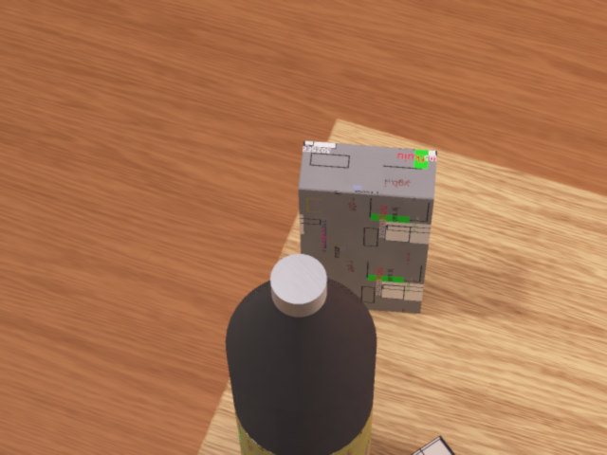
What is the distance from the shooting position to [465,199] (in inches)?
45.64

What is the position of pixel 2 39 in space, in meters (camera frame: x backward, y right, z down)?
(-2.354, -0.488, -0.305)

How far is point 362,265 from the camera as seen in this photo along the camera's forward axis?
105.0 centimetres

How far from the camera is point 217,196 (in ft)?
7.225

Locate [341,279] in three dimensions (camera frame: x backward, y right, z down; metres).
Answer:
(-1.072, 0.028, 0.038)

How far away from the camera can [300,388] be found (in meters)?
0.812

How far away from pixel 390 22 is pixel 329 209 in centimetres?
141.6

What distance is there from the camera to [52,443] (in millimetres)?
2012

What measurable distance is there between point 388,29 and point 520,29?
0.697 feet

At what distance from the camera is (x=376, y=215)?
3.232 feet

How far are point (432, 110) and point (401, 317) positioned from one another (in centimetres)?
119.7

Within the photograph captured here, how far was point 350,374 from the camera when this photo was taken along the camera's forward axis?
820 millimetres

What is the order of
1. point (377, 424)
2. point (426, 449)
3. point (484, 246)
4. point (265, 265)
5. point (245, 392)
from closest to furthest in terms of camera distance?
point (245, 392), point (426, 449), point (377, 424), point (484, 246), point (265, 265)

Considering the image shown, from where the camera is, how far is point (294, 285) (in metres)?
0.772

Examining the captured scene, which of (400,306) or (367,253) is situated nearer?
(367,253)

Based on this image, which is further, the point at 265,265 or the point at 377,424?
the point at 265,265

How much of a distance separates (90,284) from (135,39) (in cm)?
44.7
